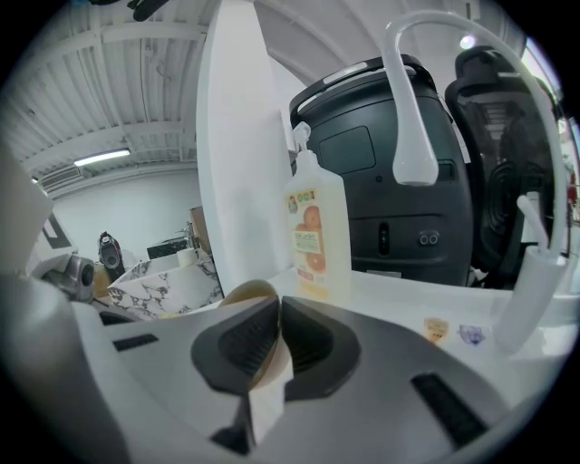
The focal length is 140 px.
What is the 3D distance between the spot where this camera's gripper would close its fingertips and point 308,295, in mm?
161

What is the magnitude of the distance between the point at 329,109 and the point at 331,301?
0.511 metres

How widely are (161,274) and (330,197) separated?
627 millimetres

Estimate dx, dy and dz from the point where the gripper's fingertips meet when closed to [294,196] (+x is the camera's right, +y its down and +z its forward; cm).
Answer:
(2.3, -11.0, 11.0)

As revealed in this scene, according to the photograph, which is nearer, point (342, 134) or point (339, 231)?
point (339, 231)

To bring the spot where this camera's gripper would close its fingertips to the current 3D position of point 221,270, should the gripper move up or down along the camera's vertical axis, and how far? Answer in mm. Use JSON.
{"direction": "down", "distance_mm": 60}

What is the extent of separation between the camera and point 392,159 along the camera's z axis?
263 millimetres

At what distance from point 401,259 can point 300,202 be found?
312 millimetres

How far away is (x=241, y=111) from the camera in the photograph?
287 mm

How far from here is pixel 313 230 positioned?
8.01 inches

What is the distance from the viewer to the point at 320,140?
0.379 m

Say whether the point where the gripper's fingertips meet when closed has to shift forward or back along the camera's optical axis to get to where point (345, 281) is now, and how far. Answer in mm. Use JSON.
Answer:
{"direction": "forward", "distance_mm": 107}

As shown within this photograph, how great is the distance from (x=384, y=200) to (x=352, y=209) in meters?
0.091

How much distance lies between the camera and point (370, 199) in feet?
1.058

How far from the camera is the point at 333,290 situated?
0.670 feet

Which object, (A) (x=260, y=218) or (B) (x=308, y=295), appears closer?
(B) (x=308, y=295)

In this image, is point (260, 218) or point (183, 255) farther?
point (183, 255)

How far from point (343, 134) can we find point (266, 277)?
0.453 m

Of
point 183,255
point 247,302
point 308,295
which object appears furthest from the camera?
point 183,255

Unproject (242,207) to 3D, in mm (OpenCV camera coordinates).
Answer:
(-98, -54, 305)

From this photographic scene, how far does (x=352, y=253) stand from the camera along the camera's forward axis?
0.381m

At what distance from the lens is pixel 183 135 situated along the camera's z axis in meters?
1.845

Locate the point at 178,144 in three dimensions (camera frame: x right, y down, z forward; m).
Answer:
(-2.127, -1.747, 2.062)

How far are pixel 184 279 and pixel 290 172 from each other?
1.876 feet

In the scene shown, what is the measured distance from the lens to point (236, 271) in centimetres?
29.9

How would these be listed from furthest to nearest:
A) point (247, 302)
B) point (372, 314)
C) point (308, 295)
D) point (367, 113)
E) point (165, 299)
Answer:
point (165, 299) > point (367, 113) > point (308, 295) > point (372, 314) > point (247, 302)

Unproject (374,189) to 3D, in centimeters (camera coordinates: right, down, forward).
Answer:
(23.1, -10.8, 30.9)
